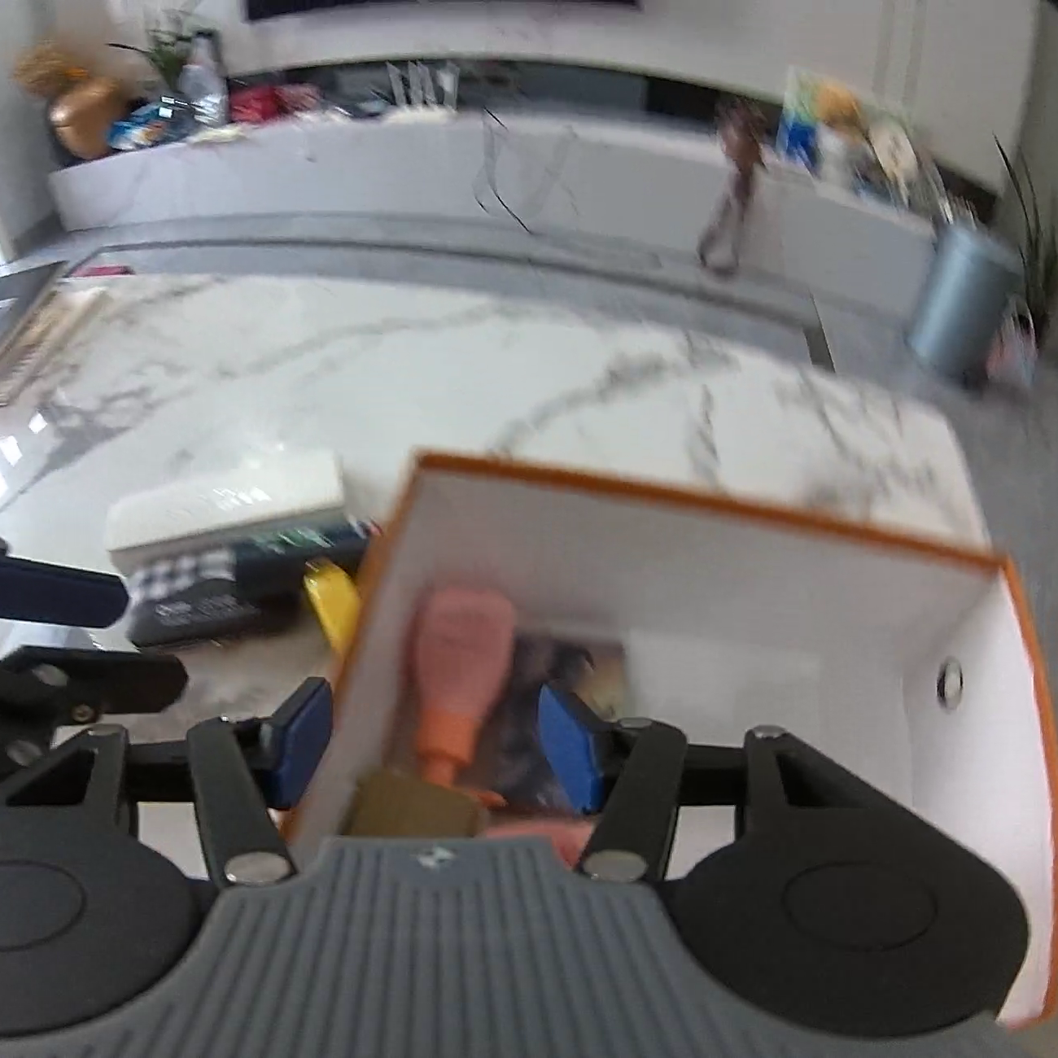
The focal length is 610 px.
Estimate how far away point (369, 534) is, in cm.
31.5
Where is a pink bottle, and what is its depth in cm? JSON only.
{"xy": [468, 626], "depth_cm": 27.8}
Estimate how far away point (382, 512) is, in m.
0.383
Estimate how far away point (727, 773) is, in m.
0.083
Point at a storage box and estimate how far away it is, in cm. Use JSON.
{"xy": [748, 615], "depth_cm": 27.6}
